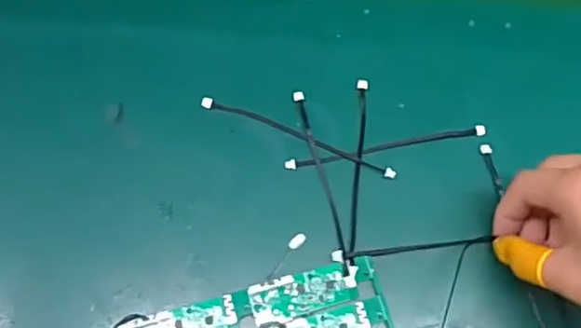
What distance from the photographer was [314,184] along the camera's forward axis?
365 mm

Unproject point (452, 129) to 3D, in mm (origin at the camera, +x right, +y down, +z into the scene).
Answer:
(104, -22, 382)

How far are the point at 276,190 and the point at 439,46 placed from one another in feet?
0.496

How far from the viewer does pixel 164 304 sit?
1.089ft

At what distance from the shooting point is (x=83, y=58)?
39.5 cm

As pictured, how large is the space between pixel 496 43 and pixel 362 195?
0.475 ft

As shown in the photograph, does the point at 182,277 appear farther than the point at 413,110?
No

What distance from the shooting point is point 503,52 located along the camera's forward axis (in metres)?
0.401

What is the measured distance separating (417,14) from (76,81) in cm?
23.4

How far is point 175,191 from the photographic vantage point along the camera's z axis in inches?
14.34

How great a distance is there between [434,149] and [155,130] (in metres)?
0.177

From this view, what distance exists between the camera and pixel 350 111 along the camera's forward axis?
1.257 ft

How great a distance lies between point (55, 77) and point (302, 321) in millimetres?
221

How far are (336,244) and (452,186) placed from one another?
0.081 meters

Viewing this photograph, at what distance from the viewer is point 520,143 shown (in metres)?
0.378

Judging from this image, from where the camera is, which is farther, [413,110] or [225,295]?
[413,110]

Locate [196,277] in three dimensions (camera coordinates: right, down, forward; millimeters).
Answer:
(-53, 65, 340)

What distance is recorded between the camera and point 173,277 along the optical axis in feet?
1.115

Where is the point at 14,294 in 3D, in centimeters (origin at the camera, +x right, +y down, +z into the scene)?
(-15.7, 7.4, 33.8)

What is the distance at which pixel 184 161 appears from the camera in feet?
1.216
